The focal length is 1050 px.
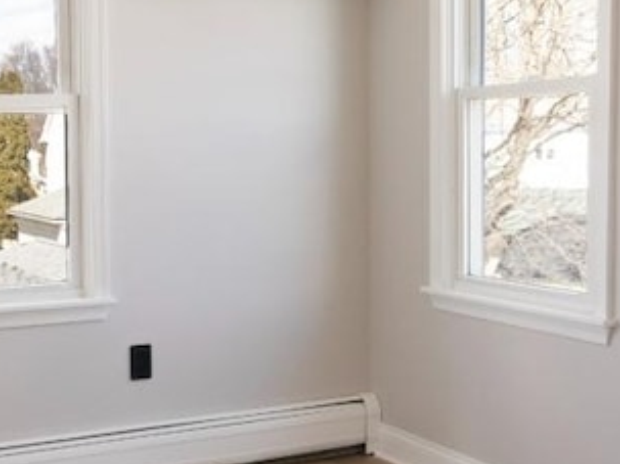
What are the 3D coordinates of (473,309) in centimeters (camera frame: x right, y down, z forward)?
(55, 26, 366)

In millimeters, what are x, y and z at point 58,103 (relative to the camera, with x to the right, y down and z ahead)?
(-868, -446, 3572)

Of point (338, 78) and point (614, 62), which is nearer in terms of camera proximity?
point (614, 62)

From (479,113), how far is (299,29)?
76 centimetres

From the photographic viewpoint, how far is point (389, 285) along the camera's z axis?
4093 millimetres

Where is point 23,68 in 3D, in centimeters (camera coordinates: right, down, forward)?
(-99, -56, 355)

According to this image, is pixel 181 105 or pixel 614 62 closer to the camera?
pixel 614 62

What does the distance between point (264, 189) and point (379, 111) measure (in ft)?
1.78

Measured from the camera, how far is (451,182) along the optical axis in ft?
12.3

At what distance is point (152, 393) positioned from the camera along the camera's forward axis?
3779 millimetres

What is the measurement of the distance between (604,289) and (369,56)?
1413 mm

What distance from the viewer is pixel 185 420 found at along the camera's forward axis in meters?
3.83

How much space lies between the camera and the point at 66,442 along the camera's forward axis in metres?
3.61

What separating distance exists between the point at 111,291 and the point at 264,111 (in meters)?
0.88

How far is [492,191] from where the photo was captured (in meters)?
3.69

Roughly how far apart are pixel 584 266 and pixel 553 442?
1.86 feet

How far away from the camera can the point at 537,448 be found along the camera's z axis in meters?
3.45

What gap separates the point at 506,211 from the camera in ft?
11.9

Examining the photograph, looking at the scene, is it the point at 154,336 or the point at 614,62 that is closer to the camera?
the point at 614,62

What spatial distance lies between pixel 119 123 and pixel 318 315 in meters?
1.09

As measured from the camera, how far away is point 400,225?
13.1 feet
